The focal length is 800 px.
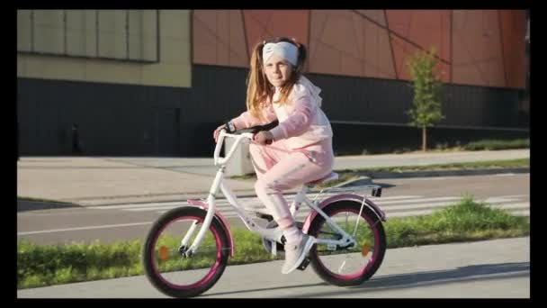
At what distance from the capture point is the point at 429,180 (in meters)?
21.2

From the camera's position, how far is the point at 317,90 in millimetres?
5879

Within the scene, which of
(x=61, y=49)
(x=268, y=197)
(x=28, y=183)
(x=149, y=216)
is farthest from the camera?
(x=61, y=49)

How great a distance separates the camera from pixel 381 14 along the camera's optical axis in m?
43.3

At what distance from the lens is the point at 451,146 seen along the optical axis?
40.8 m

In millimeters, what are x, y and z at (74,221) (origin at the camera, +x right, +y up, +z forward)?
(-3131, -1067, 12625)

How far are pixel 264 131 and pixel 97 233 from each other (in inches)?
233

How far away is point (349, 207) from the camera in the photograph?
19.6ft

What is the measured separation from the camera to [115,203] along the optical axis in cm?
1636

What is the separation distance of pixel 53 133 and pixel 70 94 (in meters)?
1.82

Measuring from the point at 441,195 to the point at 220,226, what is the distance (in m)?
11.4

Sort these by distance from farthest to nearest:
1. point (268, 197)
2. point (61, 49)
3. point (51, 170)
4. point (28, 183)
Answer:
point (61, 49) → point (51, 170) → point (28, 183) → point (268, 197)

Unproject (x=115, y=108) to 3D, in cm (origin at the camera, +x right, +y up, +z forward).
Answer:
(-697, 201, 3547)

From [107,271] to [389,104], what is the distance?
39080 millimetres

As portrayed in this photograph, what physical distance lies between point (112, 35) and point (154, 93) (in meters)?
3.33

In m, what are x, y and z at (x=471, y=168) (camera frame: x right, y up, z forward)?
(5.81, -0.43, 23.52)

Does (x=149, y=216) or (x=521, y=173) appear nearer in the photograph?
(x=149, y=216)

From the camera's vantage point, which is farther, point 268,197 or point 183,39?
point 183,39

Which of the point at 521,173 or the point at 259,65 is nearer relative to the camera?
the point at 259,65

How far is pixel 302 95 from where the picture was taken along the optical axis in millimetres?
5668

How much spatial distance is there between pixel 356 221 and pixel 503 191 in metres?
11.6

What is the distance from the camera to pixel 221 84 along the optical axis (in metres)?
38.2

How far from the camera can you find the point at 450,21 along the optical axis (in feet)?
151
